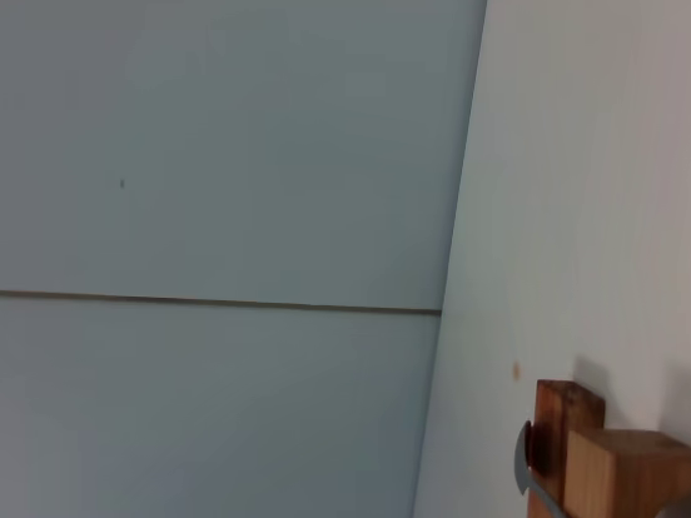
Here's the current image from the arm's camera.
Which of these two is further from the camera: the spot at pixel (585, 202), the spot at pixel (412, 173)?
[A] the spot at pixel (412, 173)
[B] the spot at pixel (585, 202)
[A] the spot at pixel (412, 173)
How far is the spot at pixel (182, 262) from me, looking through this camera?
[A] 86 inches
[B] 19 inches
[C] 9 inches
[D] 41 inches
[B] 19 inches
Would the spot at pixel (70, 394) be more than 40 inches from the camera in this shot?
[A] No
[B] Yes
[A] No
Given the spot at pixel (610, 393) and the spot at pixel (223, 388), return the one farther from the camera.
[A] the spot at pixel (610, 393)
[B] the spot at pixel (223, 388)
[B] the spot at pixel (223, 388)
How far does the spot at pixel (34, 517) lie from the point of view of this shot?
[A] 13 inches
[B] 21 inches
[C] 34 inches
[B] 21 inches
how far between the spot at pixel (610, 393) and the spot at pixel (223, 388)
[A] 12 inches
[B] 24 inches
[A] 12 inches
